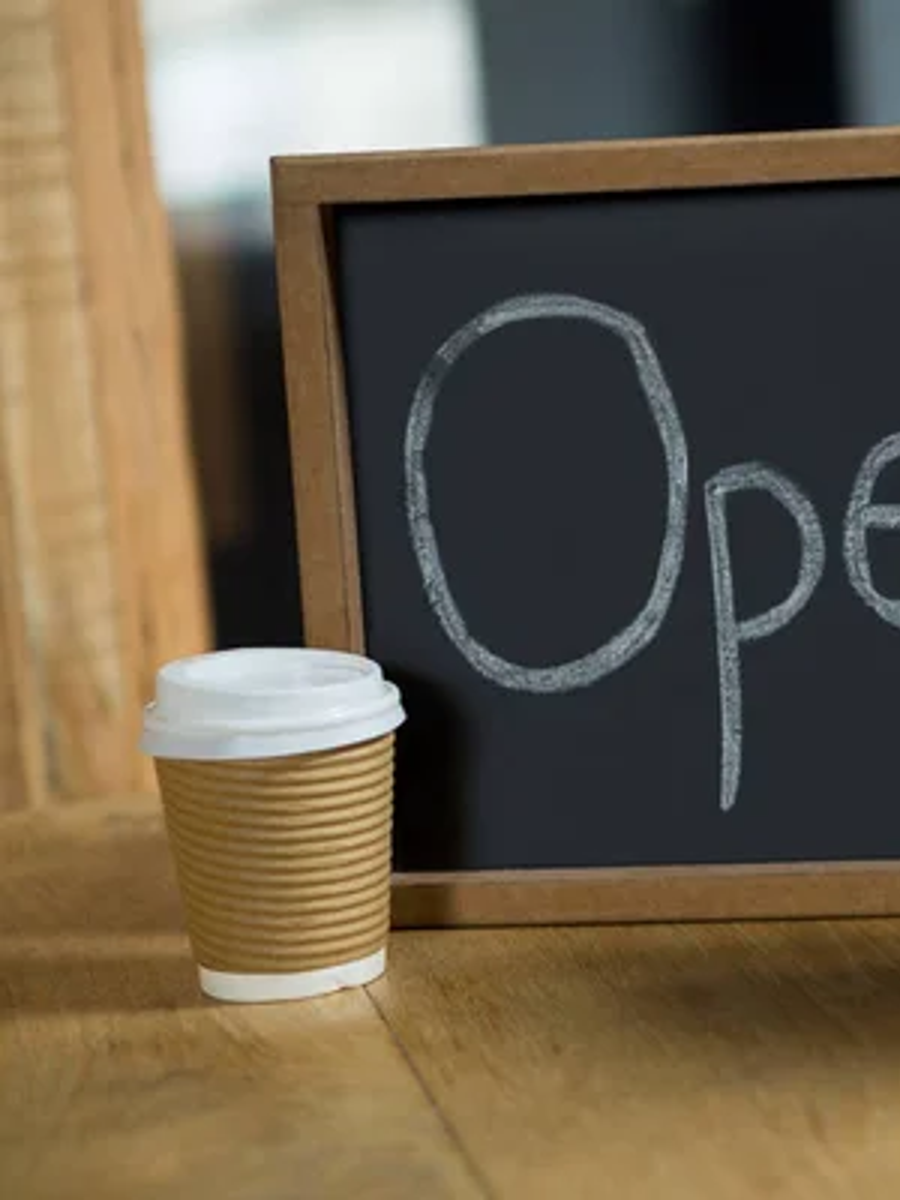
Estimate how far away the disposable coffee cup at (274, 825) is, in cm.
132.1
